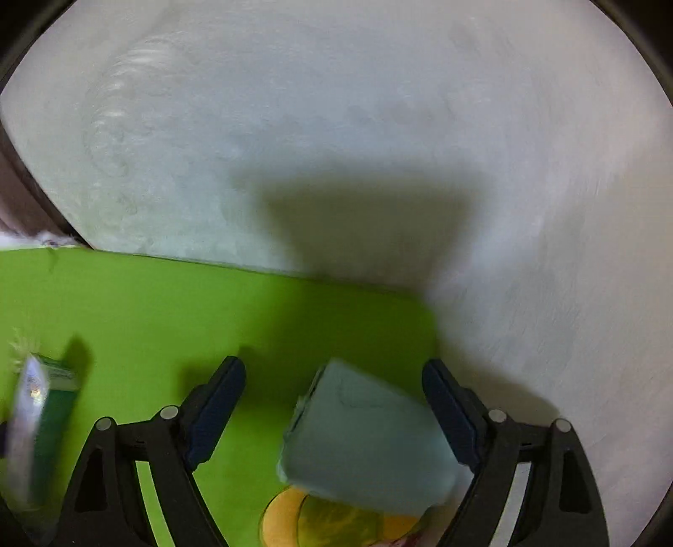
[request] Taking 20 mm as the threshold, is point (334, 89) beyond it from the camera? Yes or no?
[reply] yes
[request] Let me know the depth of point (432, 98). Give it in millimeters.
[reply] Somewhere near 53 mm.
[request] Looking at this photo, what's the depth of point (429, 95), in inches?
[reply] About 2.1 in.
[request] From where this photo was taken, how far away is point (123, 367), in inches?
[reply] Estimated at 3.8 in.
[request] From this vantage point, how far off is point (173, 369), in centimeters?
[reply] I'd say 10.3 cm.
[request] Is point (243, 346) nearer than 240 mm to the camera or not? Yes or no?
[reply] yes
